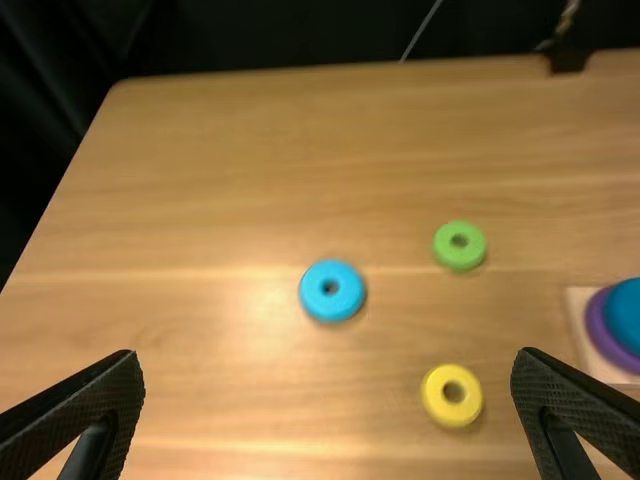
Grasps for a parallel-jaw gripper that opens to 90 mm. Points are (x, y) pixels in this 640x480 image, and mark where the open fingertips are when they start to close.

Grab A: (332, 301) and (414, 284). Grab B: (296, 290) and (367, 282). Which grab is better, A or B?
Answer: B

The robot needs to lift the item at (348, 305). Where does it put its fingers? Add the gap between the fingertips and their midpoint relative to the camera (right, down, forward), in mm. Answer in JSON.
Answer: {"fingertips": [[291, 301], [372, 287]], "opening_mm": 81, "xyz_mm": [9, 55, 385]}

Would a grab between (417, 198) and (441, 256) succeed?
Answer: No

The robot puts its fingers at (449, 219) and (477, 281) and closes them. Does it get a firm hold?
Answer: Yes

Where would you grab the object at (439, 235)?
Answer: [[422, 238], [493, 262]]

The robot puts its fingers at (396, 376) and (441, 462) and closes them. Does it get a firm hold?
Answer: No

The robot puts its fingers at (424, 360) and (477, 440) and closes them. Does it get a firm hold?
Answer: Yes

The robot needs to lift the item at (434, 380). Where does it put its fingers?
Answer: [[417, 367], [484, 429]]

